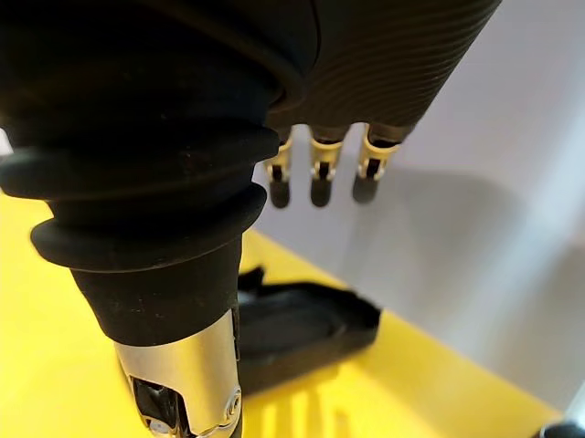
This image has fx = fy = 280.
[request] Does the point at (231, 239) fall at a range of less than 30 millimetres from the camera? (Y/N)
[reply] N
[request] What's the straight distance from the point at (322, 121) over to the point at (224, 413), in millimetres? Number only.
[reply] 112
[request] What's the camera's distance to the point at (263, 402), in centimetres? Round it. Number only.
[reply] 24
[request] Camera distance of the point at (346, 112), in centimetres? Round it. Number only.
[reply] 9
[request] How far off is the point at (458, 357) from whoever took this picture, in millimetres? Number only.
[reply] 392
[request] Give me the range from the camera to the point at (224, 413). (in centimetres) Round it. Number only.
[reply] 10
